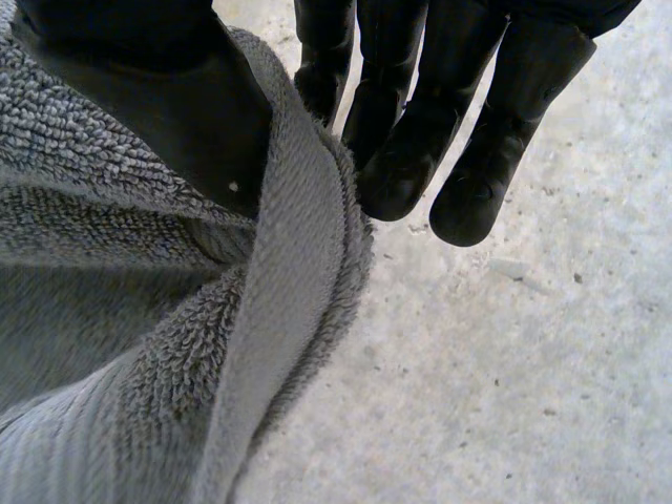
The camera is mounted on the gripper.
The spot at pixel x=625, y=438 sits 41.0 centimeters from the camera.
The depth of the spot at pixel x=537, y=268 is 48.0 centimeters.
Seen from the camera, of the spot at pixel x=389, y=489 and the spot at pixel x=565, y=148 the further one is the spot at pixel x=565, y=148.
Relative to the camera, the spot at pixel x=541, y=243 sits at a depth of 48.8 centimeters.
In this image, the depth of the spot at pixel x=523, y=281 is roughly 47.8 centimeters.
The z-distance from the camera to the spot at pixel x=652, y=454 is 40.1 centimeters.
